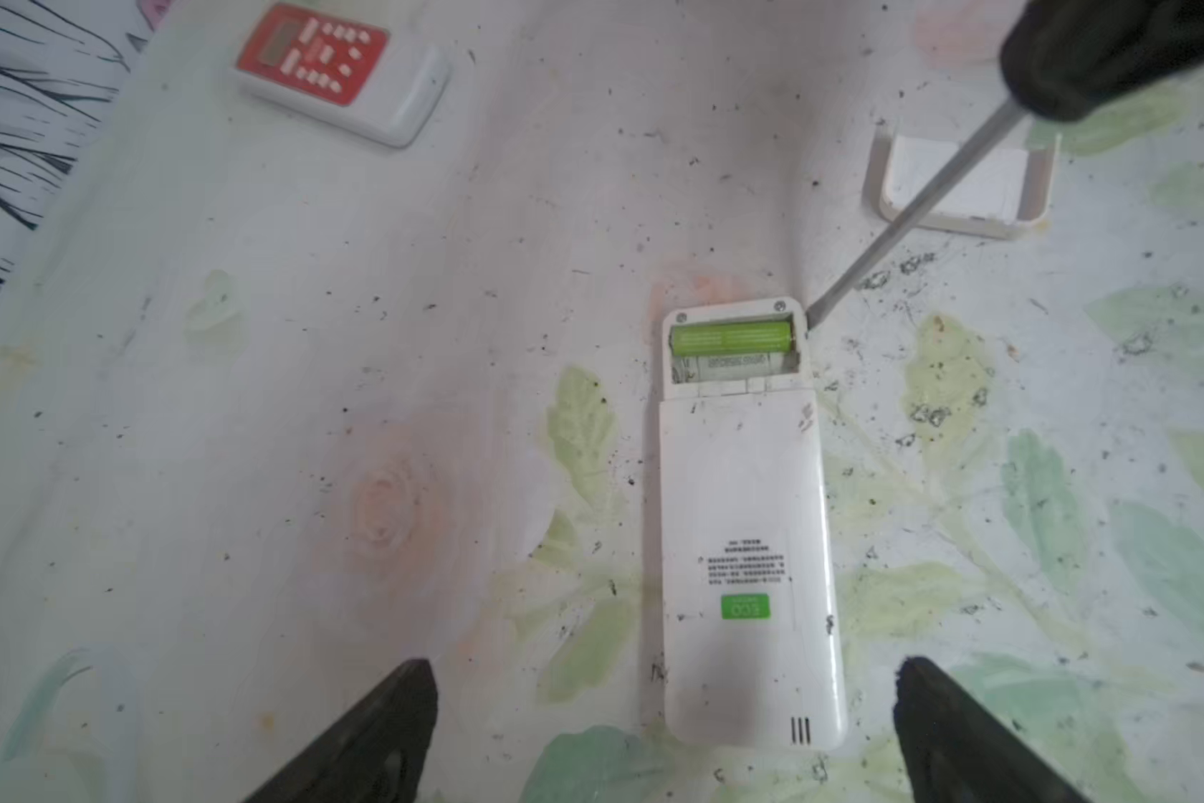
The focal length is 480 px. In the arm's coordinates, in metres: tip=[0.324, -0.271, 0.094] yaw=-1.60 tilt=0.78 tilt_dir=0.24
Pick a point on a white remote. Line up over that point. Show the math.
White remote: at (742, 536)
Going straight down, the gripper lands at: (713, 644)
Error right in the image: about 0.010 m
Error up in the image: about 0.030 m
Image right, in the arm's axes = (cos(yaw), sin(yaw)) = (cos(-1.60), sin(-1.60)) = (-0.029, -1.000)
Image up, in the arm's axes = (-sin(yaw), cos(yaw)) = (1.000, -0.029)
Move = error right * image right + error up * image up = 0.010 * (-0.029, -1.000) + 0.030 * (1.000, -0.029) = (0.030, -0.011) m
Target = tip + move = (0.324, -0.271) + (0.030, -0.011) = (0.354, -0.282) m
Length of the move = sqrt(0.030^2 + (-0.011)^2) = 0.032 m
Lined up to begin with (within 0.02 m)? 0.032 >= 0.02, so no
